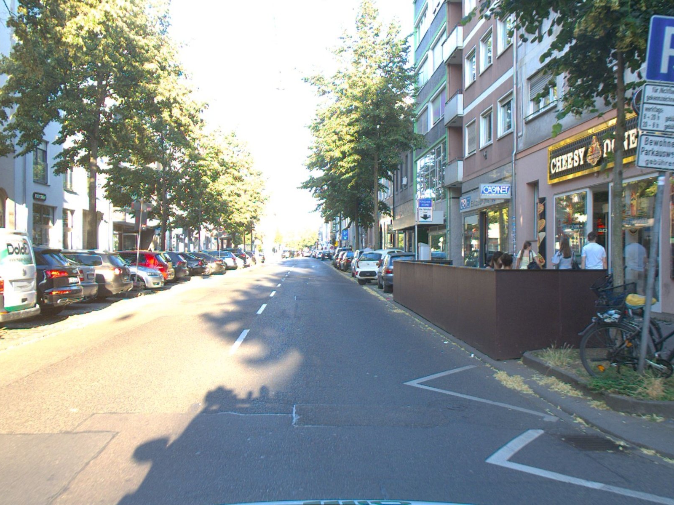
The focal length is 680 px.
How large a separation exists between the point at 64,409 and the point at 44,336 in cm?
655

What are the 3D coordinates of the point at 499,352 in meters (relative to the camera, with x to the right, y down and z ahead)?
(2.34, 1.37, 9.86)

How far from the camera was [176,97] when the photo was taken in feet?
71.8

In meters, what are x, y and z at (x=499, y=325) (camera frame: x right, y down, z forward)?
(2.33, 1.00, 9.82)

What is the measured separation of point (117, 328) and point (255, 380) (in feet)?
21.2

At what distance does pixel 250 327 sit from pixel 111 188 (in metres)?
24.3

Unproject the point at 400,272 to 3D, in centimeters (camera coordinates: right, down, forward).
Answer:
(188, 55, 2012)

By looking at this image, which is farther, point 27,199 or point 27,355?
point 27,199

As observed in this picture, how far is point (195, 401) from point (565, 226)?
14.3 meters

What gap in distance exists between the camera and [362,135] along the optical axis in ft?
109

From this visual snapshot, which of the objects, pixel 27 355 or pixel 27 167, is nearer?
pixel 27 355

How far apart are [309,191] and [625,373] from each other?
134ft

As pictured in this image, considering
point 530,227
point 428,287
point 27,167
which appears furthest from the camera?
point 27,167

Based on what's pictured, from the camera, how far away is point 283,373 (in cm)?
818

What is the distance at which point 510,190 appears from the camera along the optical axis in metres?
23.0

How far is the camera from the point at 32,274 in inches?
517

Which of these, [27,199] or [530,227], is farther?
[27,199]

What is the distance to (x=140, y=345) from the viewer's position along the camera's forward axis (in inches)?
425

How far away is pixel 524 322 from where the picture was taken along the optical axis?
984 centimetres

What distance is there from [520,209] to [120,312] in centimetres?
1299

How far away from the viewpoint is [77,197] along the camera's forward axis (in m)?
35.9

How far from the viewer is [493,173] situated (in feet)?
84.0

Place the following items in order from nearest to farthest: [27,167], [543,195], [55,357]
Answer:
[55,357]
[543,195]
[27,167]
